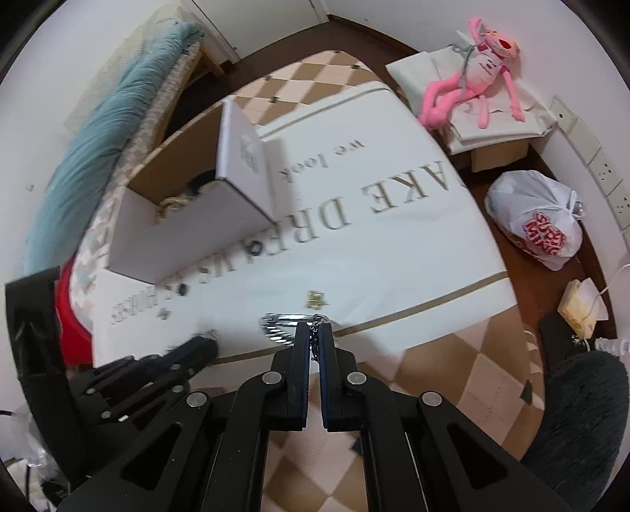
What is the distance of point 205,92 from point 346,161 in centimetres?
203.2

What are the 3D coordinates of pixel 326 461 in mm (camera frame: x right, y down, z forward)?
(10, 138, 133)

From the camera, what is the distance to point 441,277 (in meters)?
0.144

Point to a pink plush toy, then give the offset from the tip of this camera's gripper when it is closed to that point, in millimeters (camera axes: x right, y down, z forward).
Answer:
(472, 95), offset (436, -510, 298)

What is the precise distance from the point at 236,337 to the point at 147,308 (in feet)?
0.488

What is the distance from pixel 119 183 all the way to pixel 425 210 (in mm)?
669

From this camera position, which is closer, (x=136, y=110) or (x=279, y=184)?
(x=279, y=184)

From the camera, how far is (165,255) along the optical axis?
0.199m

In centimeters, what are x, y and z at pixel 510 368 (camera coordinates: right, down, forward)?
(12.9, 6.6, 10.9)

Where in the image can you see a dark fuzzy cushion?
[575, 410]

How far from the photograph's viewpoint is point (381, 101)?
206 millimetres

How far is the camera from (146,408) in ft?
0.300

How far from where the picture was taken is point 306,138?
222mm

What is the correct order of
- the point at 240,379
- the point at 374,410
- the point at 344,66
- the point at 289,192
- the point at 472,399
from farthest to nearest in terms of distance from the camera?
1. the point at 344,66
2. the point at 289,192
3. the point at 240,379
4. the point at 472,399
5. the point at 374,410

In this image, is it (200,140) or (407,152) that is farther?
(200,140)

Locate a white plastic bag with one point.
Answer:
(539, 221)

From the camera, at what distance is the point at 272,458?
0.146 metres

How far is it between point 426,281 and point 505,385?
0.094 metres

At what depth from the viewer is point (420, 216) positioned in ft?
0.527

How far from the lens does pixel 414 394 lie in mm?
130
